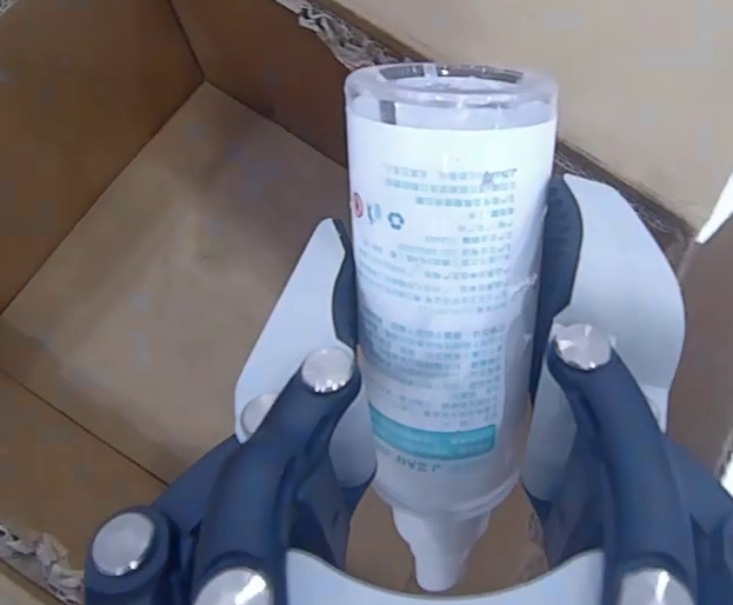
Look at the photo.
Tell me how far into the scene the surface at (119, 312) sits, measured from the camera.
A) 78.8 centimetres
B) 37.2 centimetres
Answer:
B
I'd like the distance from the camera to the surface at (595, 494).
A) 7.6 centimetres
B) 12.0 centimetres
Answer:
A
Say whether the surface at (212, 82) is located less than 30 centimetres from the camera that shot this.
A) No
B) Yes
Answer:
A
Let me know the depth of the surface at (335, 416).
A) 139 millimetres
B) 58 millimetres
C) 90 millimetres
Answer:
C
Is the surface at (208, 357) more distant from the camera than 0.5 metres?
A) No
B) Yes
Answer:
A
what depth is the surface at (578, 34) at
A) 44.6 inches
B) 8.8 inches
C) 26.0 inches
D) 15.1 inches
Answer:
B
